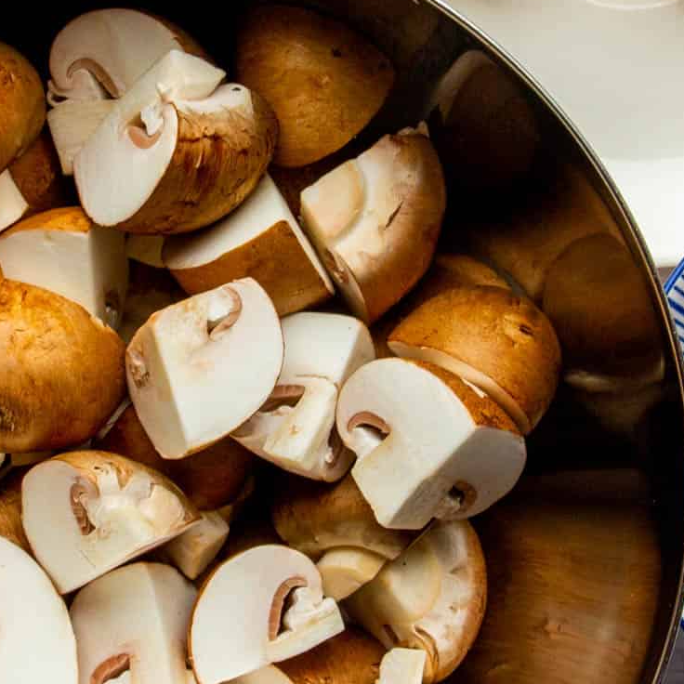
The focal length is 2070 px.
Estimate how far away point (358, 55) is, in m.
0.413
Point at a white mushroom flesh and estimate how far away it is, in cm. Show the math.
Location: (423, 446)
Edges: (342, 388), (498, 500)
Size in pixels = sqrt((498 - 342)^2 + (500 - 388)^2) = 192 px
Physical size: about 3.7 cm
Depth = focal length * physical size / size in pixels = 2070 * 3.7 / 192 = 39.9 cm
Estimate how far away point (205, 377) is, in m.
0.396
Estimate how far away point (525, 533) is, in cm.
42.2
